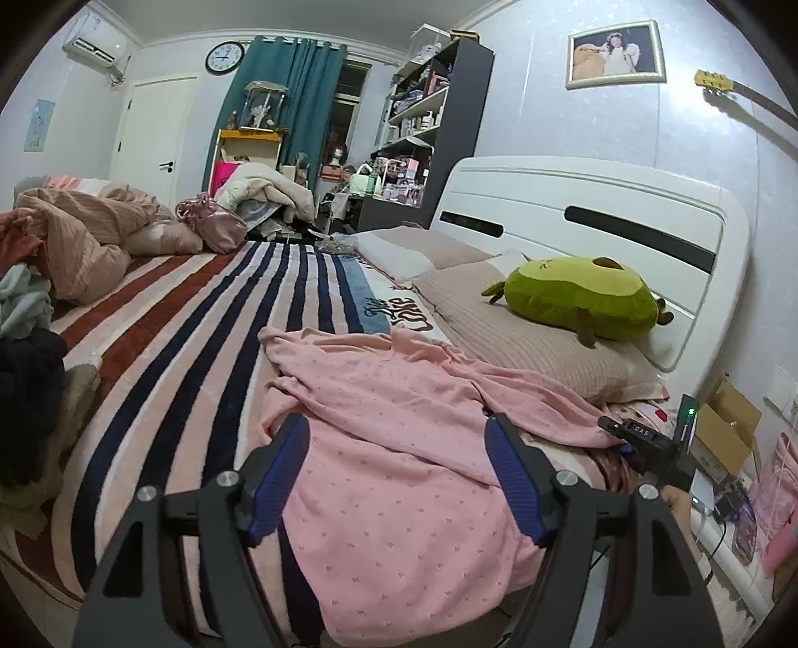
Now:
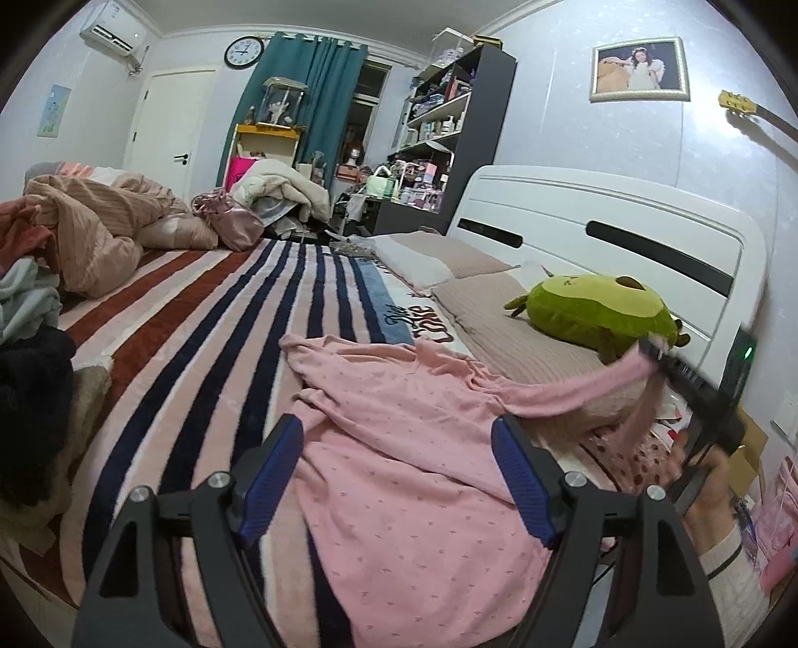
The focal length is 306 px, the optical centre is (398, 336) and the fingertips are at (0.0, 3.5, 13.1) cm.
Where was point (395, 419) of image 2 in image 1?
[367, 403]
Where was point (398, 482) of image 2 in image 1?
[367, 462]
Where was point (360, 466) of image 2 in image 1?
[329, 447]
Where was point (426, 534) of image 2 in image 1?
[393, 512]
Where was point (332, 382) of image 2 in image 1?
[305, 369]
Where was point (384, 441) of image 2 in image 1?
[353, 423]
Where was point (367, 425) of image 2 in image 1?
[338, 409]
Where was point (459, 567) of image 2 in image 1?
[427, 545]
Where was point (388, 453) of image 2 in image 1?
[358, 434]
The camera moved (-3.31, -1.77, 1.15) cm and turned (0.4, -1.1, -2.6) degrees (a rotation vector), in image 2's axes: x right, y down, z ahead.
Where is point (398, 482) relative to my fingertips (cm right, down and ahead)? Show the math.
Same point in image 1: (367, 462)
Lens distortion: too large to triangulate
Depth ≈ 28.8 cm
Right of the camera ≈ 0.1 cm
Down from the camera ≈ 14.9 cm
From the fingertips = (right, down, depth) − fingertips = (0.1, 14.9, 28.8) − (0.0, 3.5, 13.1) = (0.1, 11.4, 15.7) cm
Would closing now pinch that exact spot? no
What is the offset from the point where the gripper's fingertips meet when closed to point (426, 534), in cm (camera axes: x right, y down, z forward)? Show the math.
Same point in image 1: (393, 512)
Lens distortion: too large to triangulate
Depth ≈ 24.2 cm
Right of the camera ≈ 2.6 cm
Down from the camera ≈ 18.4 cm
From the fingertips = (right, down, depth) − fingertips = (2.6, 18.4, 24.2) − (0.0, 3.5, 13.1) = (2.6, 14.9, 11.1) cm
Would closing now pinch that exact spot? no
